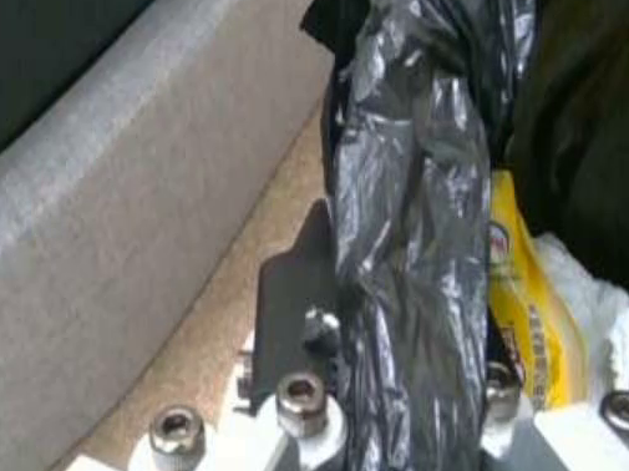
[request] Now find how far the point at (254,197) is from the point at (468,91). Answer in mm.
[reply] Approximately 461 millimetres.
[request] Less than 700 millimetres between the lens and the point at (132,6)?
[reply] Yep.
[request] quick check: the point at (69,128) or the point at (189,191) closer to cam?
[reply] The point at (69,128), by the look of it.
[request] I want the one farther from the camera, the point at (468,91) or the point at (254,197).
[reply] That would be the point at (254,197).
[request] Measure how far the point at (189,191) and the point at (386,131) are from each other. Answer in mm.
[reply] Around 373 millimetres.
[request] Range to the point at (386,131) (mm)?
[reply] It's 115 millimetres away.
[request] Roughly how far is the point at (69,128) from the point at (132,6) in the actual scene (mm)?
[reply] I'd say 75 millimetres.
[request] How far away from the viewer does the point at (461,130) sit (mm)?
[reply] Approximately 115 millimetres.
